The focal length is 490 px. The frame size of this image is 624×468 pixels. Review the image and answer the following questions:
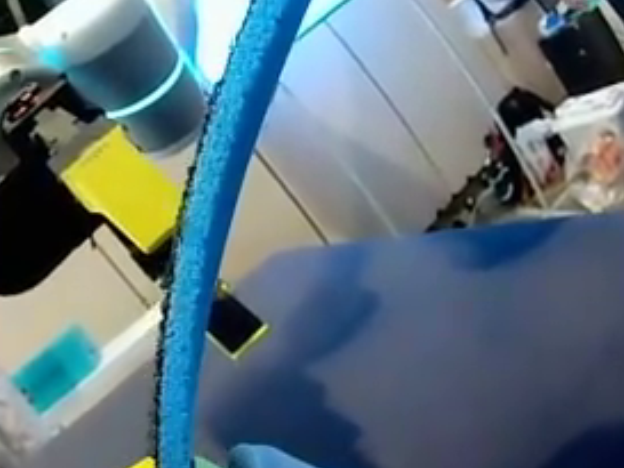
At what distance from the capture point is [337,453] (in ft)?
0.99

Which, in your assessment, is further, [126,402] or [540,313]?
[126,402]

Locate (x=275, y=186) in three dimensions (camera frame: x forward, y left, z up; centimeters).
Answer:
(221.6, 16.4, 21.9)

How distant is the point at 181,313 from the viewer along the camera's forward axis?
2.73 inches

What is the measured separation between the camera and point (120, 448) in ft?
1.76

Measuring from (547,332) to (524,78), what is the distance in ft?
8.86

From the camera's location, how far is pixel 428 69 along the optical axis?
2.55 m

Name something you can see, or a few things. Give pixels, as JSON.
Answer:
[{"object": "insole", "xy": [204, 197]}]

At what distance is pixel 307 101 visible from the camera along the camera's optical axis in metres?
2.30

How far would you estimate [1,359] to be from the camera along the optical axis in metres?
1.88

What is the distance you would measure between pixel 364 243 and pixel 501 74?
245.1 centimetres

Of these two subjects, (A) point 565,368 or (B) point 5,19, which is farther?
(B) point 5,19

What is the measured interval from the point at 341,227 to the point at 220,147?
230.5cm

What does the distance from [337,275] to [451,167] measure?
218.2 centimetres

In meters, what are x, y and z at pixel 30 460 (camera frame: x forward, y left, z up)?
(0.727, 0.512, -0.432)

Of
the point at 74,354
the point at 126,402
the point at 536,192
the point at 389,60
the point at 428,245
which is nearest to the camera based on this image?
the point at 428,245

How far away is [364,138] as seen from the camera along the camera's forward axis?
241.5 centimetres

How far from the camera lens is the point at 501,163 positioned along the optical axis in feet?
7.75
